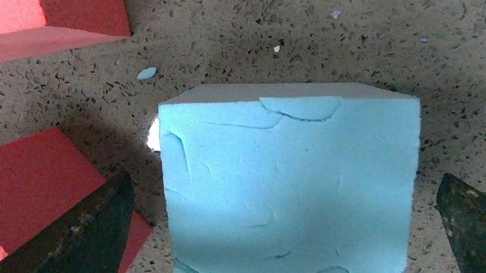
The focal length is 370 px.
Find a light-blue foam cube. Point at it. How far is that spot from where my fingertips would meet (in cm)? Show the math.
Where the fingertips would meet: at (285, 186), depth ≈ 10.2 cm
Light-blue foam cube: at (288, 176), depth ≈ 8.8 cm
Ahead = object depth − fingertip depth = 8.8 − 10.2 = -1.4 cm
Right of the fingertips ≈ -0.1 cm
Down from the fingertips ≈ -0.5 cm
Distance = √(ahead² + right² + down²) = √((-1.4)² + (-0.1)² + (-0.5)²) = 1.5 cm
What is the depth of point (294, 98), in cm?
8.5
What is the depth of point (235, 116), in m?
0.086
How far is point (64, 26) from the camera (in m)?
0.093
